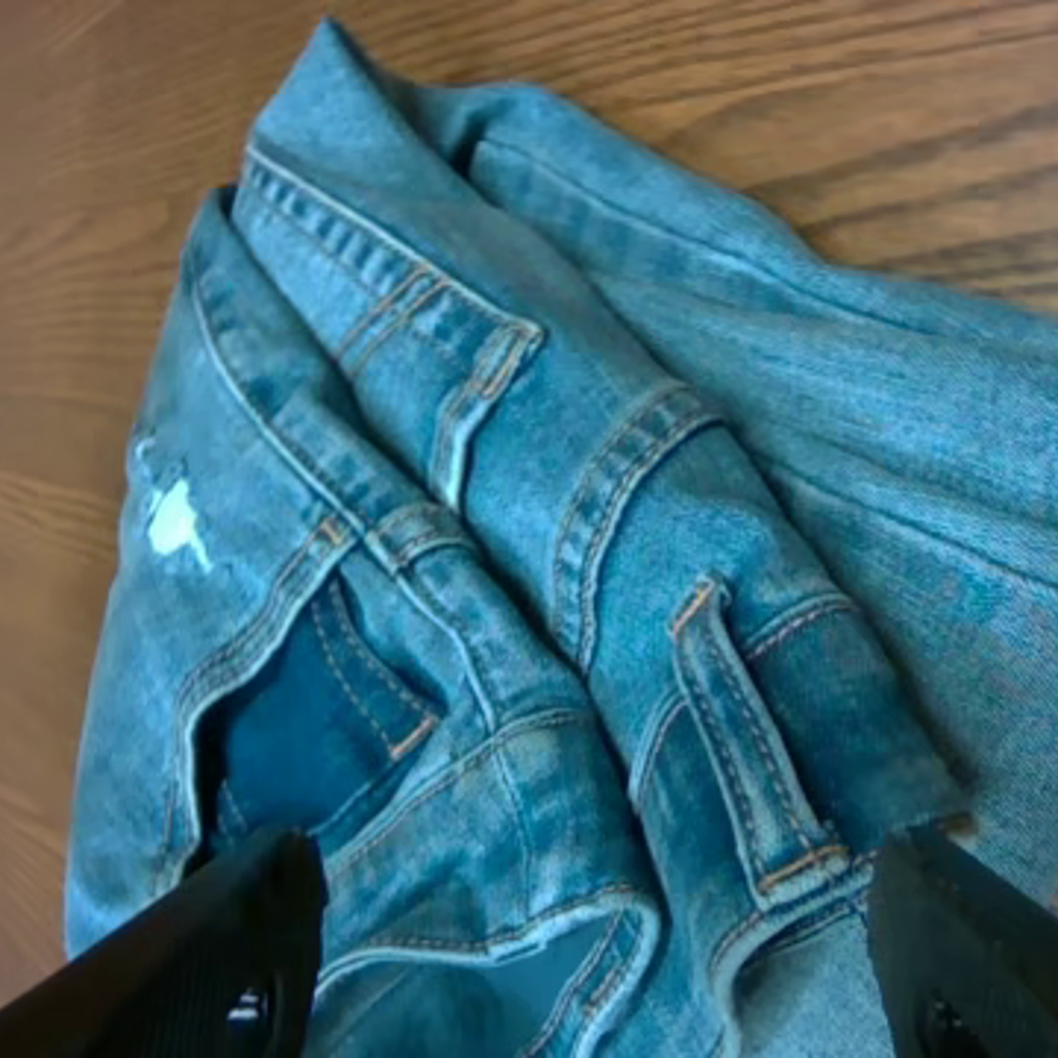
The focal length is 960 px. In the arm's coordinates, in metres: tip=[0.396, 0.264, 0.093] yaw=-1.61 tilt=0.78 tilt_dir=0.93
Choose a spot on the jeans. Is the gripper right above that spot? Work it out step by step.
Jeans: pixel (656, 577)
Spot straight below the gripper: (783, 785)
Gap right in the image ≈ -0.029 m
Gap up in the image ≈ 0.026 m
Image right, in the arm's axes = (cos(yaw), sin(yaw)) = (cos(-1.61), sin(-1.61)) = (-0.039, -0.999)
Image up, in the arm's axes = (-sin(yaw), cos(yaw)) = (0.999, -0.039)
Move = gap right × image right + gap up × image up = -0.029 × (-0.039, -0.999) + 0.026 × (0.999, -0.039) = (0.027, 0.028) m
New position = tip + move = (0.396, 0.264) + (0.027, 0.028) = (0.423, 0.292) m
Distance to move = √(0.027² + 0.028²) = 0.039 m
Lined up (within 0.02 m)? 0.039 ≥ 0.02, so no
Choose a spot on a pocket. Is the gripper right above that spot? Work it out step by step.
Pocket: pixel (312, 736)
Spot straight below the gripper: (783, 785)
Gap right in the image ≈ -0.109 m
Gap up in the image ≈ -0.010 m (measured parallel to the ground, though from here the point appears above the landing spot)
Image right, in the arm's axes = (cos(yaw), sin(yaw)) = (cos(-1.61), sin(-1.61)) = (-0.039, -0.999)
Image up, in the arm's axes = (-sin(yaw), cos(yaw)) = (0.999, -0.039)
Move = gap right × image right + gap up × image up = -0.109 × (-0.039, -0.999) + (-0.010) × (0.999, -0.039) = (-0.006, 0.109) m
New position = tip + move = (0.396, 0.264) + (-0.006, 0.109) = (0.390, 0.373) m
Distance to move = √((-0.006)² + 0.109²) = 0.109 m
Lined up (within 0.02 m)? 0.109 ≥ 0.02, so no
